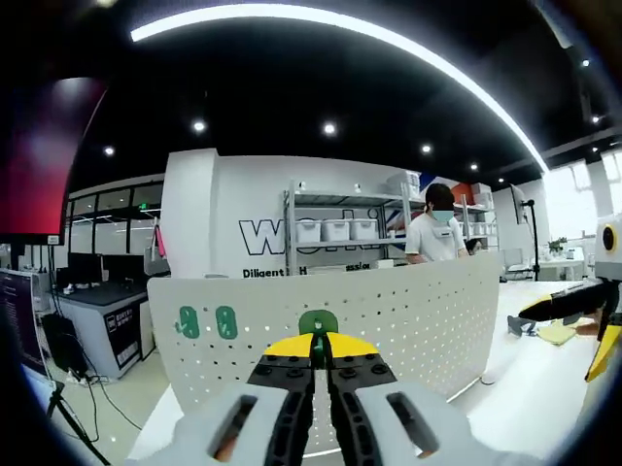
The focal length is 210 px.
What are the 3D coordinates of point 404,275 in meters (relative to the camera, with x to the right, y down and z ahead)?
(0.133, 0.056, 0.286)

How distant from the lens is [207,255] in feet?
7.08

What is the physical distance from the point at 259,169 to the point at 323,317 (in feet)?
9.52

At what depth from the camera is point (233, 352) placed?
0.22 meters

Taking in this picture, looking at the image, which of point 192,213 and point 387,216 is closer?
point 192,213

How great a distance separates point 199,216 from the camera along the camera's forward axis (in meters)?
2.17

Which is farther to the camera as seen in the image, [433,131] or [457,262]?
[433,131]

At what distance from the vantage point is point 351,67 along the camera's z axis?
1685 mm

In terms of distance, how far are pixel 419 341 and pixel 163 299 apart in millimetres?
394

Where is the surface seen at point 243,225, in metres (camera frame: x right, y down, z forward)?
(-0.957, -0.157, 2.576)

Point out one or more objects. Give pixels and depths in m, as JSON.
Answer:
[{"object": "small green hook", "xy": [317, 323], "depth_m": 0.121}, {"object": "person", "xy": [435, 236], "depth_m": 1.426}, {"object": "white perforated mounting plate", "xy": [389, 311], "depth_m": 0.275}]

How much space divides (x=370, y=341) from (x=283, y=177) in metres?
2.77

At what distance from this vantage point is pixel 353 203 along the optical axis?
109.93 inches

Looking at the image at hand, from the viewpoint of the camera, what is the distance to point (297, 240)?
2.18 metres

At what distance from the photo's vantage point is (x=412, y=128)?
267.0 cm

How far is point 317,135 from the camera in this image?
292.2 cm

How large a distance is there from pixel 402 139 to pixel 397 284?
11.327 feet

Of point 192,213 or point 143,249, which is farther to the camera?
point 143,249
